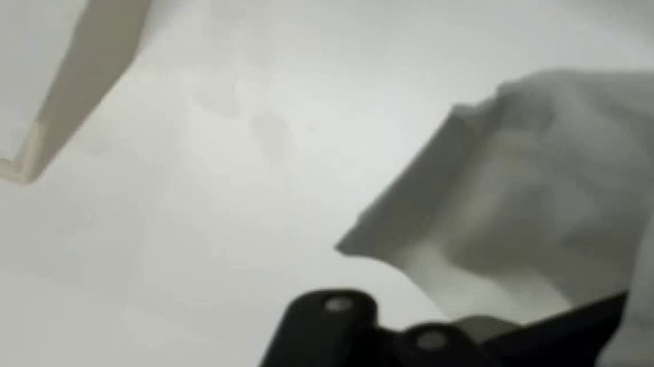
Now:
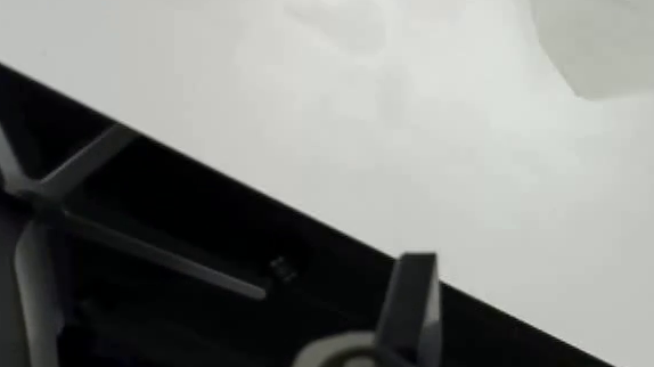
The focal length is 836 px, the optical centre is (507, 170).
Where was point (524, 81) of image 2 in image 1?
[282, 244]
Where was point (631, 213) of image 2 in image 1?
out of view
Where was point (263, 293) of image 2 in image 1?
out of view
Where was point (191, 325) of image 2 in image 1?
out of view
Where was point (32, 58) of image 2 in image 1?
out of view
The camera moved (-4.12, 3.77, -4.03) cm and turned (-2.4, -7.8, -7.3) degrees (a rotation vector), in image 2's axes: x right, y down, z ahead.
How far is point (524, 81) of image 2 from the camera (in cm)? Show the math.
Same point in image 1: (282, 244)
Lens distortion: small
With the camera's turn undone = (282, 244) rotated by (2.4, 7.8, 7.3) degrees = (395, 186)
Disparity in x = 395 − 524 = -129 px
Pixels from centre = 395 − 507 = -112 px
Depth = (focal length × move right − pixels from centre × move ahead) ÷ disparity = (836 × (-4.12) − (-112) × (-4.03)) ÷ (-129) = (-3444.32 − 451.36) ÷ (-129) = -3895.68 ÷ (-129) = 30.2 cm
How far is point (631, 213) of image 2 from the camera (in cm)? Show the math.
Same point in image 1: out of view, so can't triangulate
Estimated depth ≈ 32.8 cm
